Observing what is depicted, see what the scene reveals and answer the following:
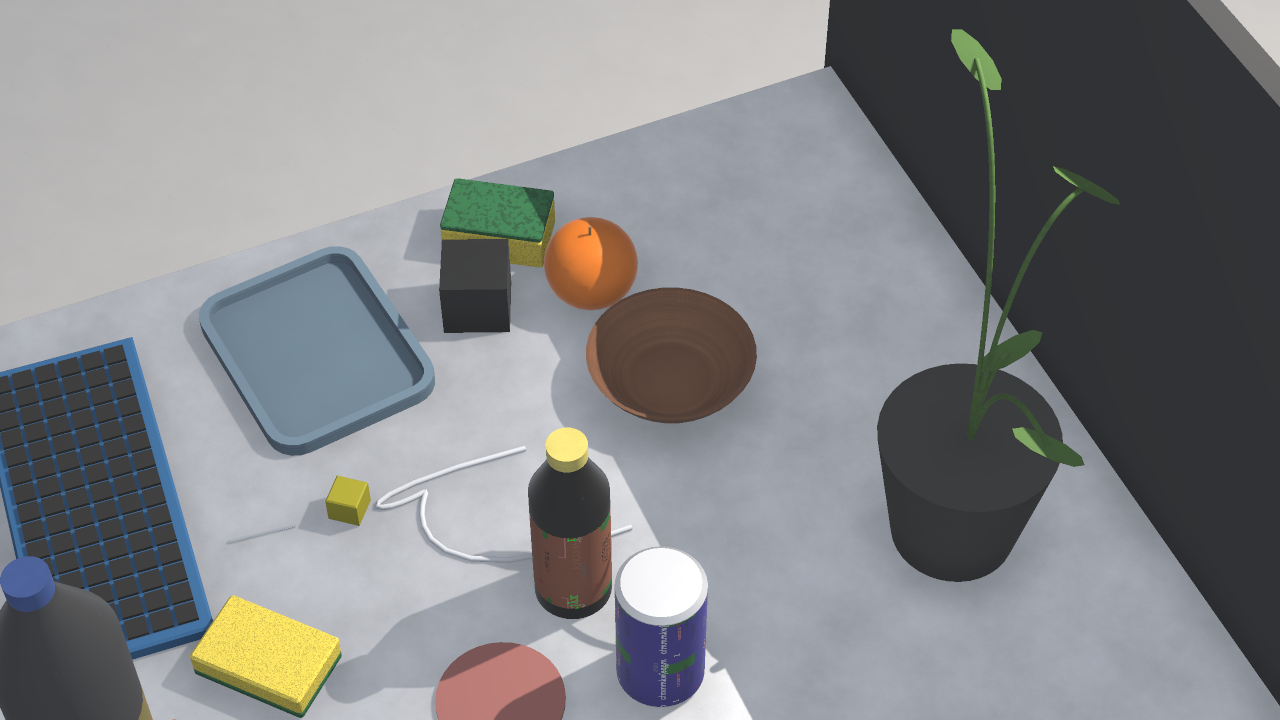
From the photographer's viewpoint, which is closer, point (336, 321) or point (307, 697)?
point (307, 697)

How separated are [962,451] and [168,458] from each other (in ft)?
2.08

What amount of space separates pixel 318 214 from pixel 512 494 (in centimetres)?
120.6

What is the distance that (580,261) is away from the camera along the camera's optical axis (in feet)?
6.06

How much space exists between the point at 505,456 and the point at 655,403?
13.1 cm

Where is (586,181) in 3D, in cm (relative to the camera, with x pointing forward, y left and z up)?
(199.4, 4.8, 15.9)

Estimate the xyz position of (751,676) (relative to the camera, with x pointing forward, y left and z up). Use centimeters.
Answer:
(167.7, -8.3, -23.6)

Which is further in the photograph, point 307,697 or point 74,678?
point 307,697

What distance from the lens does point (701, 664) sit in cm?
164.4

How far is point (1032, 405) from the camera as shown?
168.0 cm

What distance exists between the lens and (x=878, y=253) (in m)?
1.94

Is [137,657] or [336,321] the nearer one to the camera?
[137,657]

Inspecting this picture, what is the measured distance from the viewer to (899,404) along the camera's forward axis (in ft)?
5.51

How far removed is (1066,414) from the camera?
1830 mm

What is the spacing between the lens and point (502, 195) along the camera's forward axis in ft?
6.33

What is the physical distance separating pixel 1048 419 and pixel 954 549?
120 millimetres

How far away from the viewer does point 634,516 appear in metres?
1.77

